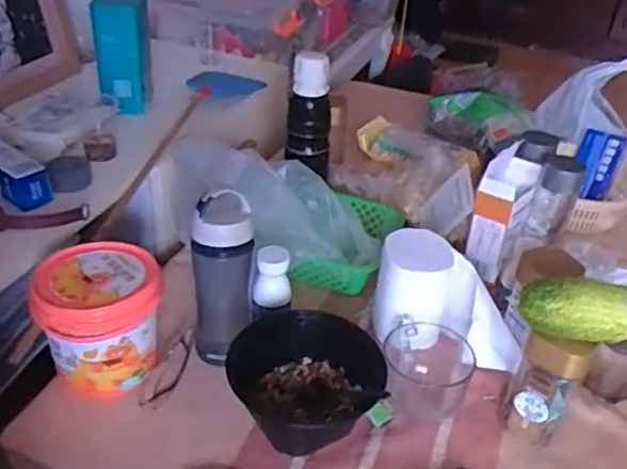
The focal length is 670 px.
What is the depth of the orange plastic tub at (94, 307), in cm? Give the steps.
Edge pixels: (95, 241), (94, 393)
Physical size ~ 17.1 cm
Size in the image = sqrt((95 - 94)**2 + (393 - 241)**2) = 152 px
Distance = focal length * physical size / size in the image = 670 * 17.1 / 152 = 75.4 cm
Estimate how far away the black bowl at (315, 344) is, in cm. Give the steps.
Edge pixels: (260, 317), (346, 434)
Physical size ~ 16.1 cm
Size in the image = sqrt((346 - 260)**2 + (434 - 317)**2) = 145 px
Distance = focal length * physical size / size in the image = 670 * 16.1 / 145 = 74.4 cm
